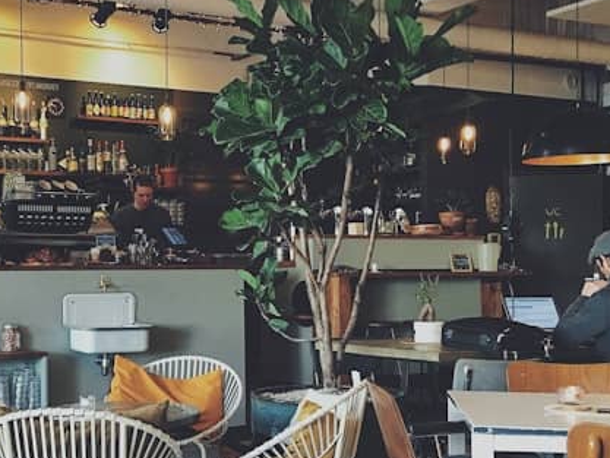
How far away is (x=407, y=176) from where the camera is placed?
37.0 feet

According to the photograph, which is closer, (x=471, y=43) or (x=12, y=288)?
(x=12, y=288)

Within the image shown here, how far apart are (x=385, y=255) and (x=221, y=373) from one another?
130 inches

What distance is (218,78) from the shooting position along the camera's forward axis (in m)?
10.1

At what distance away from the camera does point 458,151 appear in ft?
37.2

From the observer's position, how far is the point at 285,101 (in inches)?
181

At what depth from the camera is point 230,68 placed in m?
10.2

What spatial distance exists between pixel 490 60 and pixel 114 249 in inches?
233

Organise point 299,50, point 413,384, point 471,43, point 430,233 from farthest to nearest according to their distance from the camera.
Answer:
point 471,43 → point 430,233 → point 413,384 → point 299,50

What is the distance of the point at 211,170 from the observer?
9768 millimetres

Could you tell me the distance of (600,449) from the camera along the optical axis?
2.72m

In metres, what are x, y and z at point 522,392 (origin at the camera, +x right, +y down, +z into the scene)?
(0.86, 0.65, 4.10)

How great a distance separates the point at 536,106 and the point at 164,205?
4.96m

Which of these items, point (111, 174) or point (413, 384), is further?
point (111, 174)

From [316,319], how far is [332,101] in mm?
1086

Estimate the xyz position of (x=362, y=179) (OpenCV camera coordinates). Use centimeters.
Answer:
(28, -25, 498)

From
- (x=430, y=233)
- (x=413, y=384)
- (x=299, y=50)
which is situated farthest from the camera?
(x=430, y=233)

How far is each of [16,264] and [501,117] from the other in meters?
6.93

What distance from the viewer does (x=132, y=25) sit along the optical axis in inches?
374

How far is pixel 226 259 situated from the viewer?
737 centimetres

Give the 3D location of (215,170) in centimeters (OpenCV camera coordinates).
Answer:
(-88, -58, 980)

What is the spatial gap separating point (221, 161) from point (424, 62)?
5425 mm

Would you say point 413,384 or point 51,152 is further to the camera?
point 51,152
